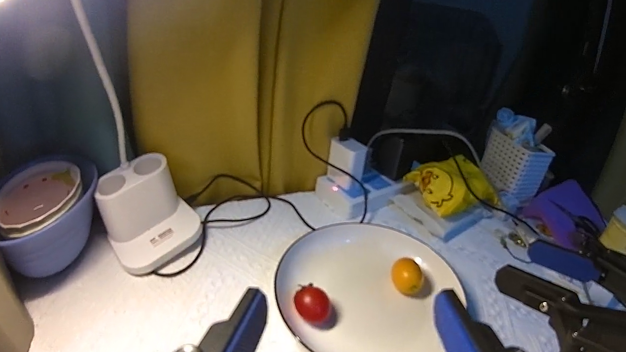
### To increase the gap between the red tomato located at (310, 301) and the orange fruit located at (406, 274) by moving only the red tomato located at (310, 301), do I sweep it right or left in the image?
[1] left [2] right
[1]

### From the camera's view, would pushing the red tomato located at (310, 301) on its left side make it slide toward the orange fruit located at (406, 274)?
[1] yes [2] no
[1]

